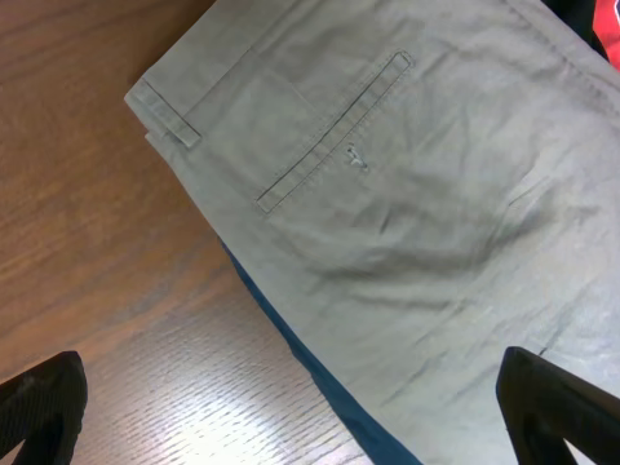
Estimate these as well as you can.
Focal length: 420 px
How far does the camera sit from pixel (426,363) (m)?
Approx. 0.298 m
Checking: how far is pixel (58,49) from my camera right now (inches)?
Approx. 10.5 in
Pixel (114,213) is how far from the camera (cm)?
Approx. 28.0 cm
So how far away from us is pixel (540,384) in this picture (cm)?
Approx. 8.0 cm
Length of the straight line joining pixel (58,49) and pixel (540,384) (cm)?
Approx. 31.8 cm
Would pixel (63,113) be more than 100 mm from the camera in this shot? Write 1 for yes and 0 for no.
1
